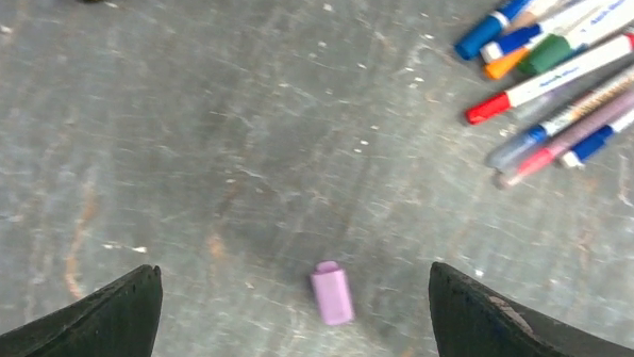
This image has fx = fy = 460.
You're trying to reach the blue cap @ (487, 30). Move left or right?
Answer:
right
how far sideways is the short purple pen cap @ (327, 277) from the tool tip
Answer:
2.3 centimeters right
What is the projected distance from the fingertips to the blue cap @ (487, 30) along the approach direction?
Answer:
22.1 centimeters
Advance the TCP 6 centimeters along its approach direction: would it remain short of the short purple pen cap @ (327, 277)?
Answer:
yep
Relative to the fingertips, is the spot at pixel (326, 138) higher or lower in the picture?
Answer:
higher
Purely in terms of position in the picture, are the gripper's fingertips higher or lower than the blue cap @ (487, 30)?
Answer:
lower
